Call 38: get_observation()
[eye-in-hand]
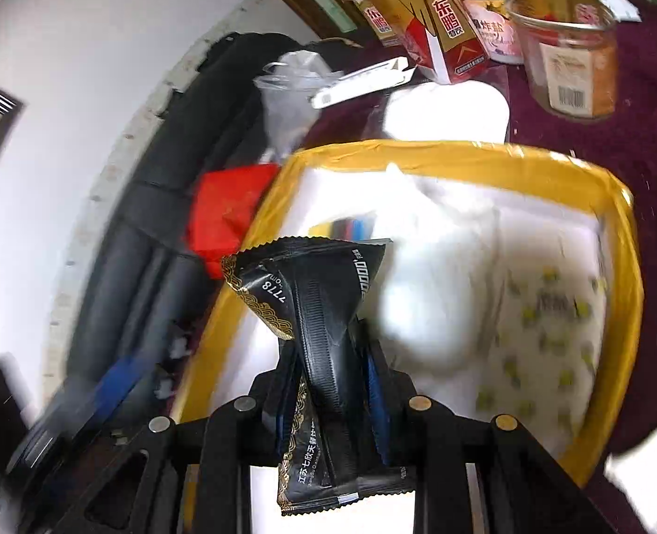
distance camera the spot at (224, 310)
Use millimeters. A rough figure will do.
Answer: 197 millimetres
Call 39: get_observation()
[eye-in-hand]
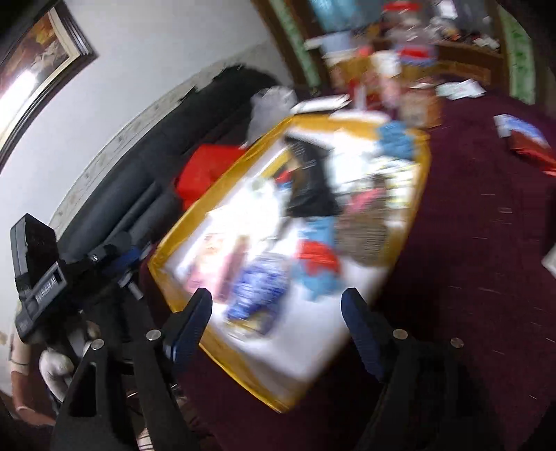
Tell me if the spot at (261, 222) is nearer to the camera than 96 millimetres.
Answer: No
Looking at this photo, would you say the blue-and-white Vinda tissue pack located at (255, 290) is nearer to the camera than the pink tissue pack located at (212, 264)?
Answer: Yes
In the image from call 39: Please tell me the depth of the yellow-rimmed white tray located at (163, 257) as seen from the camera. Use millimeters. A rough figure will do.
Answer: 245 millimetres
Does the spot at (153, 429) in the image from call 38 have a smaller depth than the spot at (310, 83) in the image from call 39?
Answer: Yes
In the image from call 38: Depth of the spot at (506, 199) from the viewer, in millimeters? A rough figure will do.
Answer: 130 millimetres
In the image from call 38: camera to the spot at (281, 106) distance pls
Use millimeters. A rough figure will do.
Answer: 710 millimetres
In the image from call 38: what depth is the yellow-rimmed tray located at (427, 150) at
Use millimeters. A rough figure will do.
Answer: 146 millimetres
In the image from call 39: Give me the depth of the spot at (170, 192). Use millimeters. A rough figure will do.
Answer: 951 millimetres
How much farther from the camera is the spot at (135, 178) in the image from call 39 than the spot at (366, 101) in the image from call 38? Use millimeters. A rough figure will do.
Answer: 612 millimetres
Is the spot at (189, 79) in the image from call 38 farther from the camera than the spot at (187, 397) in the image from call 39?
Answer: Yes
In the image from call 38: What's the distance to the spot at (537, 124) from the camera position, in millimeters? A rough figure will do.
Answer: 148 millimetres
